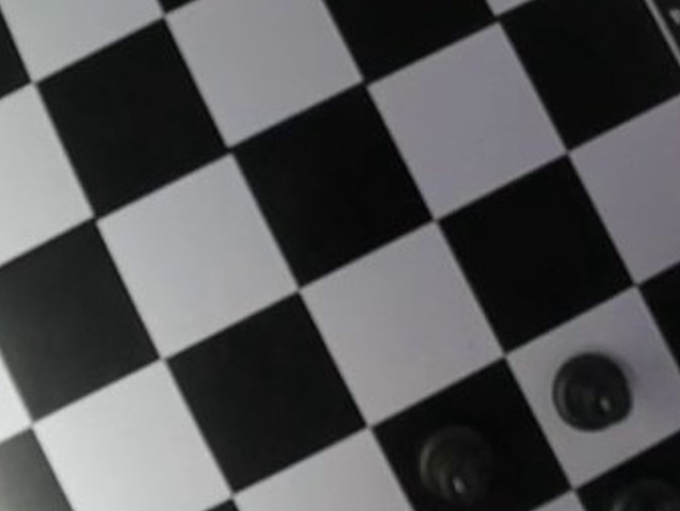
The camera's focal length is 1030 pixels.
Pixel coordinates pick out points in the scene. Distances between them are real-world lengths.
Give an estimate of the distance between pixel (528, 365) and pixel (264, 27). Around 9.0cm.
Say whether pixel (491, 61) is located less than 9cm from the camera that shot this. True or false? False.
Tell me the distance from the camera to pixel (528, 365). That's 21.0cm.
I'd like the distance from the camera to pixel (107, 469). That's 21.2cm.
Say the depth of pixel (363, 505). It's 21.0cm away.
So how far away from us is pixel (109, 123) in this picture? 21.4cm or so.
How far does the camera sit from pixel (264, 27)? Pixel (264, 27) sits about 21.4cm away.
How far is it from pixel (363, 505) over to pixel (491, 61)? The distance is about 9.6cm.
